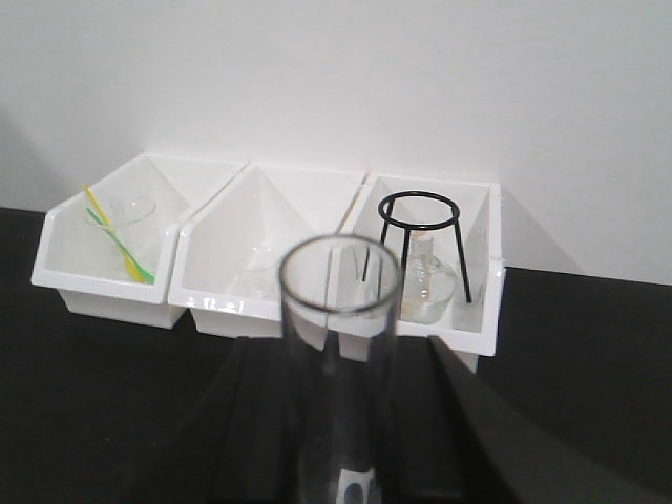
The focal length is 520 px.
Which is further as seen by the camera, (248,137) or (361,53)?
(248,137)

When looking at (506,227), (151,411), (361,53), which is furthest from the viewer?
(506,227)

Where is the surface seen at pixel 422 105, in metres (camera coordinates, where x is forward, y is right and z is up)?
(0.596, 0.099, 0.149)

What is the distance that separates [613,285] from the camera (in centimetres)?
62.5

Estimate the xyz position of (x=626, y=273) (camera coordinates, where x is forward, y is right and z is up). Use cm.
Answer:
(63.2, 34.8, -4.6)

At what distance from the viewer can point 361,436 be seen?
0.094m

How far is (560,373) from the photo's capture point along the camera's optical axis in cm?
50.3

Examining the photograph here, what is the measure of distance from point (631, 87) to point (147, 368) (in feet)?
1.846

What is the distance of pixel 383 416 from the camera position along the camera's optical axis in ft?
0.291

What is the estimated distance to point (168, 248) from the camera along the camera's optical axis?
0.524 meters

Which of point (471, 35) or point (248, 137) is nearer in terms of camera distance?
point (471, 35)

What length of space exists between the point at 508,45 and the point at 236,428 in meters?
0.550

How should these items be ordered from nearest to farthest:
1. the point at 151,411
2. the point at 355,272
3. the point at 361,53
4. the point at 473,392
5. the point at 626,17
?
the point at 473,392, the point at 355,272, the point at 151,411, the point at 626,17, the point at 361,53

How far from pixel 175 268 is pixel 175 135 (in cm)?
24.6

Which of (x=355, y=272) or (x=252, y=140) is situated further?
(x=252, y=140)

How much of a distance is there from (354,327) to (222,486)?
0.109 ft

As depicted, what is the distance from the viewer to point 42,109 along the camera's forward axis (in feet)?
2.383

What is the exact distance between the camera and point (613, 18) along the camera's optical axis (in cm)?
51.1

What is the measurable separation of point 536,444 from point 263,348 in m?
0.055

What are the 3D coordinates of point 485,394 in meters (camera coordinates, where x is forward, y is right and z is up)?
(0.090, 0.026, -0.027)

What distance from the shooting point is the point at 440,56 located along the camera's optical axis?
1.857 feet

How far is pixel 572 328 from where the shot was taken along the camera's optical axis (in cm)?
55.9

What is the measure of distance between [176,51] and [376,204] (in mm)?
306
